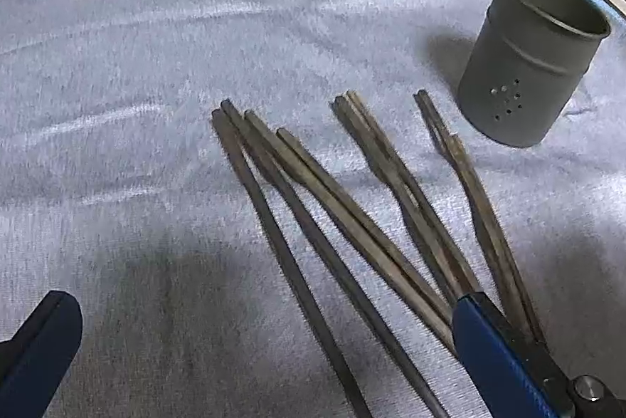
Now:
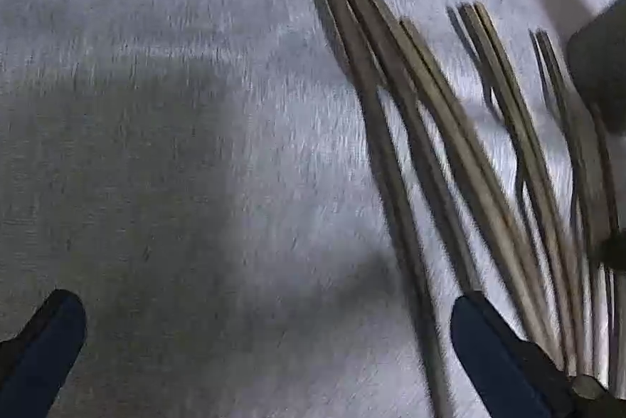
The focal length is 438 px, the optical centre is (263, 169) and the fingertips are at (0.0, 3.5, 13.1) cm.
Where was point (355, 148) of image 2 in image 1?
[252, 231]
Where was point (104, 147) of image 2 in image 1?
[84, 272]
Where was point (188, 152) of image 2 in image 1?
[136, 264]
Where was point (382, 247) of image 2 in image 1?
[284, 299]
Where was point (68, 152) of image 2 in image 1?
[62, 280]
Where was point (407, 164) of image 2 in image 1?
[295, 234]
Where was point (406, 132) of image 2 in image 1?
[290, 210]
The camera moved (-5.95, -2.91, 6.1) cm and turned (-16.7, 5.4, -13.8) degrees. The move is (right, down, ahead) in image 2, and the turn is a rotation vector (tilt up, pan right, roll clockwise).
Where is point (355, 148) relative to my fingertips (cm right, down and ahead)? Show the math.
In image 1: (252, 231)
Lens distortion: small
Without the rotation = (252, 231) rotated by (16.7, -5.4, 13.8) degrees = (211, 94)
Shift in x = 211 - 355 = -144 px
Pixels from centre = 211 - 263 = -52 px
Depth = (focal length * move right - pixels from centre * move ahead) / shift = (438 * (-5.95) - (-52) * 6.1) / (-144) = (-2606.1 - (-317.2)) / (-144) = -2288.9 / (-144) = 15.9 cm
Right of the camera = (x - centre x) * depth / focal length = (355 - 263) * 15.9 / 438 = 3.3 cm
Down from the camera = (y - centre y) * depth / focal length = (148 - 169) * 15.9 / 438 = -0.8 cm
From the fingertips = (right, down, depth) - fingertips = (3.3, -0.8, 15.9) - (0.0, 3.5, 13.1) = (3.3, -4.3, 2.8) cm
Is that point where the fingertips would close? no
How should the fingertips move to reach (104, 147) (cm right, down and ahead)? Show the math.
In image 1: (84, 272)
Lens distortion: too large to triangulate
Estimated depth ~ 13.8 cm
Right of the camera ~ -5.2 cm
Down from the camera ~ -0.8 cm
From the fingertips = (right, down, depth) - fingertips = (-5.2, -0.8, 13.8) - (0.0, 3.5, 13.1) = (-5.2, -4.3, 0.7) cm
Is that point where the fingertips would close? no
